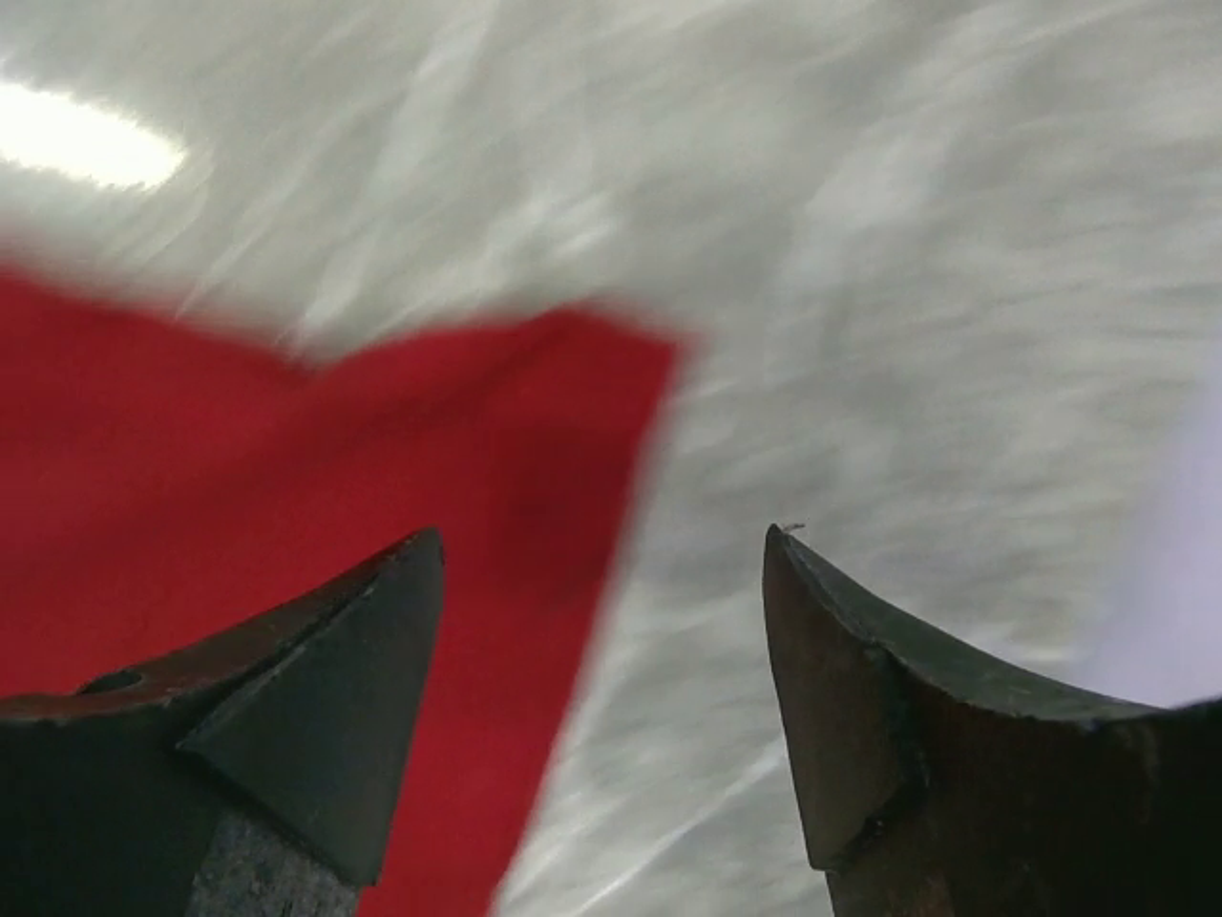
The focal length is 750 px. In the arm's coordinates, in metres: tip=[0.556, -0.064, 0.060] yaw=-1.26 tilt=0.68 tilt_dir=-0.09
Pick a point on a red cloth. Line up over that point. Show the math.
Red cloth: at (193, 478)
Going straight down, the gripper lands at: (557, 490)
Gap right in the picture ≈ -0.079 m
Gap up in the picture ≈ 0.011 m
Picture right, in the arm's axes = (cos(yaw), sin(yaw)) = (cos(-1.26), sin(-1.26)) = (0.306, -0.952)
Picture up, in the arm's axes = (-sin(yaw), cos(yaw)) = (0.952, 0.306)
Move = gap right × picture right + gap up × picture up = -0.079 × (0.306, -0.952) + 0.011 × (0.952, 0.306) = (-0.014, 0.079) m
Target = tip + move = (0.556, -0.064) + (-0.014, 0.079) = (0.542, 0.015) m
Length of the move = √((-0.014)² + 0.079²) = 0.080 m
Lined up to begin with (within 0.02 m)? 0.080 ≥ 0.02, so no
